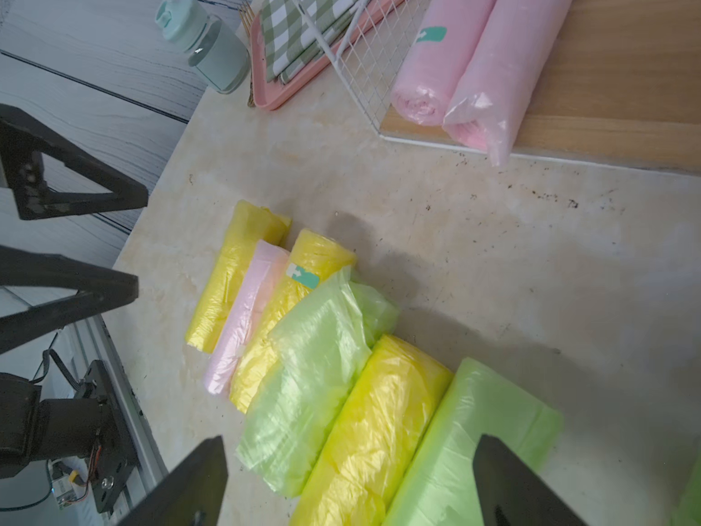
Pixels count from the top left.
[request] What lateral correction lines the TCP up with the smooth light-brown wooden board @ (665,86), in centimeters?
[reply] Right: 17.2 centimeters.
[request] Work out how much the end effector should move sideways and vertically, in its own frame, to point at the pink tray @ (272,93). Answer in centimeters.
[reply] Left: 11.0 centimeters, up: 10.3 centimeters.
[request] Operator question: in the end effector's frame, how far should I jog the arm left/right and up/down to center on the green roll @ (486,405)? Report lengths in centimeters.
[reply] Right: 6.3 centimeters, down: 3.0 centimeters.
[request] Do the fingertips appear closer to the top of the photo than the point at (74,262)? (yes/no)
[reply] No.
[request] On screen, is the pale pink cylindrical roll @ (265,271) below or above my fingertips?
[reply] Above.
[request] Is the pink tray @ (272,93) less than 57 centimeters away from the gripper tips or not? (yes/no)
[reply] Yes.
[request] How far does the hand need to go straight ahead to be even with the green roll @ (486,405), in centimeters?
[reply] 4.1 centimeters.
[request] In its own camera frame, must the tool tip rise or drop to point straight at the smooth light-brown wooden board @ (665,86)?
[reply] Up.
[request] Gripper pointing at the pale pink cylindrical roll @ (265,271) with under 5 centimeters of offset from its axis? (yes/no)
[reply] No.
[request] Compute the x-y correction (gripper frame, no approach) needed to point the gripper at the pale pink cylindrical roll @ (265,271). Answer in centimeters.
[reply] Left: 7.4 centimeters, down: 2.7 centimeters.
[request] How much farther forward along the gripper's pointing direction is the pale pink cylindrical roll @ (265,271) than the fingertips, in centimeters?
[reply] 16.4 centimeters.
